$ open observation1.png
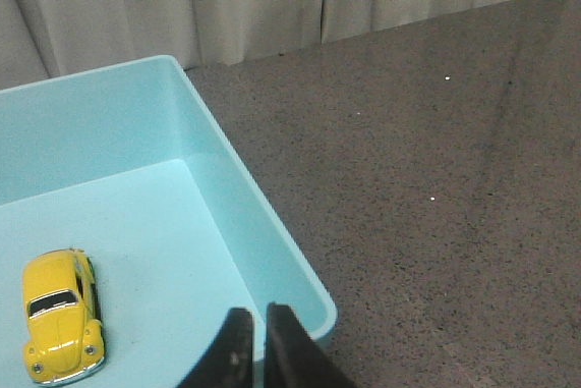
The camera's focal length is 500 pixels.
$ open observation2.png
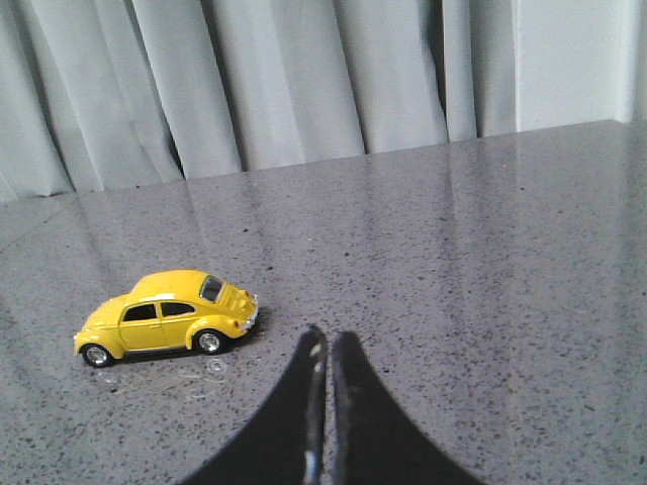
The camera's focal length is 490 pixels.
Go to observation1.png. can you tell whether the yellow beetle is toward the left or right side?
left
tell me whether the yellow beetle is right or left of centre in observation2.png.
left
